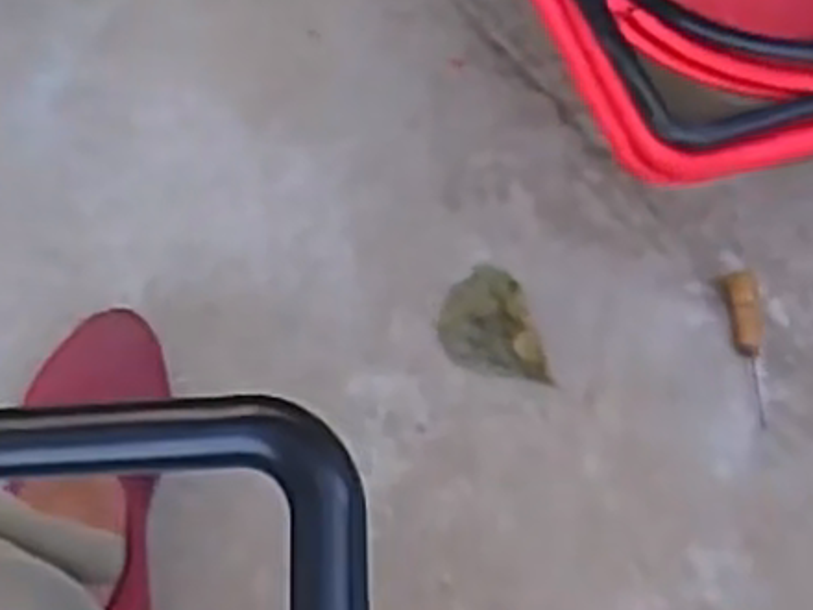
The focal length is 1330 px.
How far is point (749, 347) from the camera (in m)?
0.852
